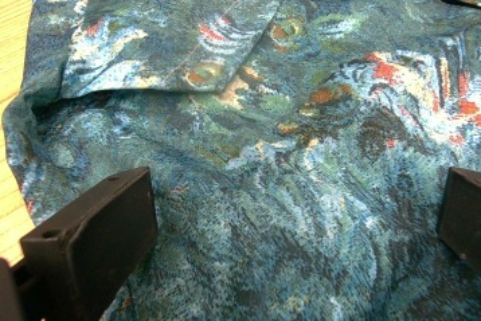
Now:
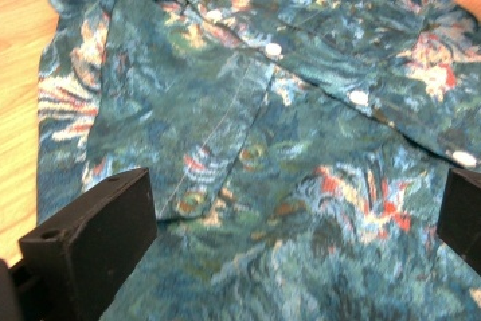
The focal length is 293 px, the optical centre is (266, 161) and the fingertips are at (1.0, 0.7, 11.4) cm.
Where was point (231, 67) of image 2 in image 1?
out of view
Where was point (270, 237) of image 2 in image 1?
[303, 131]
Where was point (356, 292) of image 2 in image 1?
[425, 196]
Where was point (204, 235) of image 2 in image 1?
[221, 113]
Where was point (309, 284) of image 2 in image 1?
[354, 187]
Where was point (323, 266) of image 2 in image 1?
[375, 165]
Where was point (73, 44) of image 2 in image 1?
out of view
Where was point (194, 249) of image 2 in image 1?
[207, 130]
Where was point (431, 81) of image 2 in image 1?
out of view
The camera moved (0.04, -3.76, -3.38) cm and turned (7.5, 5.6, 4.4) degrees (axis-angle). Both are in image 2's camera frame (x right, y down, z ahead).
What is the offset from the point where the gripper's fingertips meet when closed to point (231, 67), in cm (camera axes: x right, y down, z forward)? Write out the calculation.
In image 1: out of view, so can't triangulate
Estimated depth ≈ 21.3 cm
Right of the camera = (x − centre x) × depth ÷ focal length = (231 − 266) × 21.3 ÷ 293 = -2.5 cm
Down from the camera = (y − centre y) × depth ÷ focal length = (67 − 161) × 21.3 ÷ 293 = -6.8 cm
Offset = (right, down, depth) − fingertips = (-2.5, -6.8, 21.3) − (1.0, 0.7, 11.4) = (-3.5, -7.5, 9.9) cm
Between the fingers? no
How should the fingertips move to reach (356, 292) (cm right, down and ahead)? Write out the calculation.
In image 1: (425, 196)
Lens distortion: small
Without the rotation = (425, 196) rotated by (-7.5, -5.6, -4.4) degrees = (396, 222)
Shift in y = 222 − 292 = -70 px
Pixels from centre = 222 − 161 = 61 px
Depth = (focal length × move down − pixels from centre × move ahead) ÷ shift = (293 × (-3.76) − 61 × (-3.38)) ÷ (-70) = (-1101.68 − (-206.18)) ÷ (-70) = -895.5 ÷ (-70) = 12.8 cm
Right of the camera = (x − centre x) × depth ÷ focal length = (356 − 266) × 12.8 ÷ 293 = 3.9 cm
Down from the camera = (y − centre y) × depth ÷ focal length = (292 − 161) × 12.8 ÷ 293 = 5.7 cm
Offset = (right, down, depth) − fingertips = (3.9, 5.7, 12.8) − (1.0, 0.7, 11.4) = (2.9, 5.0, 1.4) cm
Between the fingers? no
